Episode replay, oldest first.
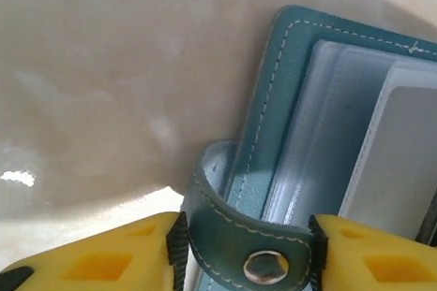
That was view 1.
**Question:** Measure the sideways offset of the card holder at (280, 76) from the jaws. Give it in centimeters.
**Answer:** 0.8 right

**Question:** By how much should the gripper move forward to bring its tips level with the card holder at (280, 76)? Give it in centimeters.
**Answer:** 1.8

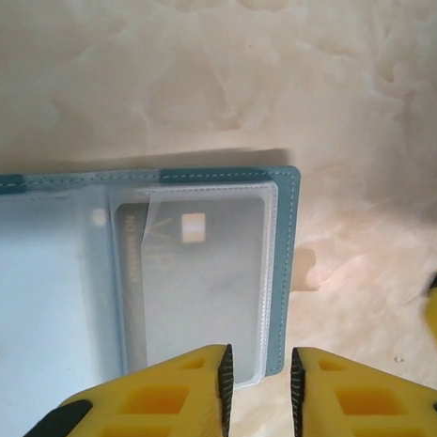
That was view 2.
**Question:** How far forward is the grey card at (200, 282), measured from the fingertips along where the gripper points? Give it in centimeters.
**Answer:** 4.9

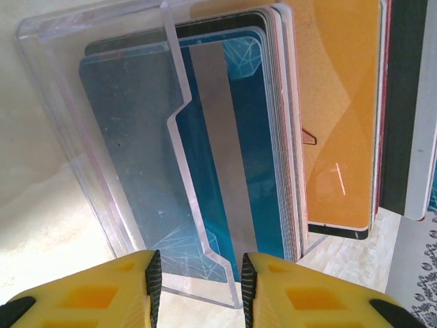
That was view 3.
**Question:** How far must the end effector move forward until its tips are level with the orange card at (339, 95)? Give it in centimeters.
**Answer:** 2.2

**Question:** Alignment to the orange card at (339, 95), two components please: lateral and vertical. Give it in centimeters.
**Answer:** 4.1 right, 4.7 up

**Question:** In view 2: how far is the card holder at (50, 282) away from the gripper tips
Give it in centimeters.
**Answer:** 7.4

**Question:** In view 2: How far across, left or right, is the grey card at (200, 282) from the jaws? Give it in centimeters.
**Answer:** 2.4 left

